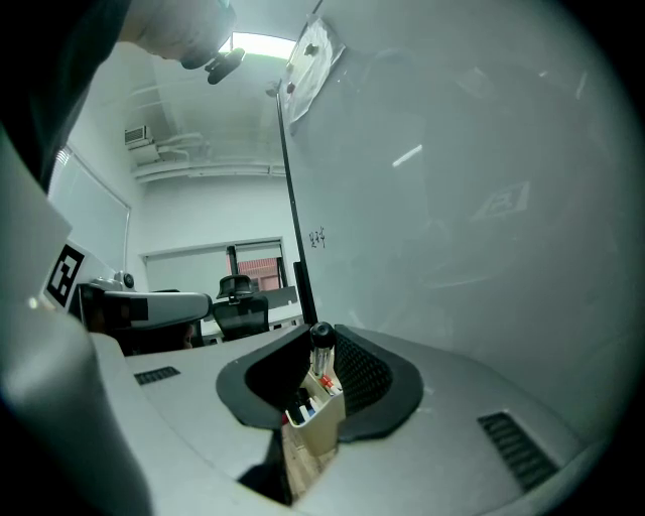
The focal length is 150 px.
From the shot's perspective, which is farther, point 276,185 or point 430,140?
point 276,185

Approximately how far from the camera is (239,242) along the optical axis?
213.9 cm

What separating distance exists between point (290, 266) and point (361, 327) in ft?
7.592

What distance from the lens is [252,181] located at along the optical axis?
7.460 ft

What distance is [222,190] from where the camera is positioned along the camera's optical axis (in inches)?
81.27

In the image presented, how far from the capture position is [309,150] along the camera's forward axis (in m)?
0.211

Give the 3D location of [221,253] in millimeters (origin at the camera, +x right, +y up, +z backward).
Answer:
(-1544, 6, -2055)

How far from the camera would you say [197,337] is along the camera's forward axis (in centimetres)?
92.1

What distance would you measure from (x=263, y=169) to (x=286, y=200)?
0.627 m

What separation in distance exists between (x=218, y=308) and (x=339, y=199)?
1449 mm

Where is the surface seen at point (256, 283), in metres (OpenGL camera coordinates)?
(-1.069, -0.477, -2.298)

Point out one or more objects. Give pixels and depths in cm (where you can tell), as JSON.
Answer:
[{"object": "whiteboard marker", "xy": [320, 344], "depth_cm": 9.6}, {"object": "pale plastic tray", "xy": [325, 428]}]

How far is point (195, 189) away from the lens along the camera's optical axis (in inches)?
73.98

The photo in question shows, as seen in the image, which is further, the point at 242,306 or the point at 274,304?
the point at 274,304

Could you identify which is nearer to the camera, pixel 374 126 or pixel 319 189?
pixel 374 126

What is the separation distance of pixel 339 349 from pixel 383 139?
165 mm

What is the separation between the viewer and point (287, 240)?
244.2 centimetres

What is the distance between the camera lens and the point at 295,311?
1.836 meters
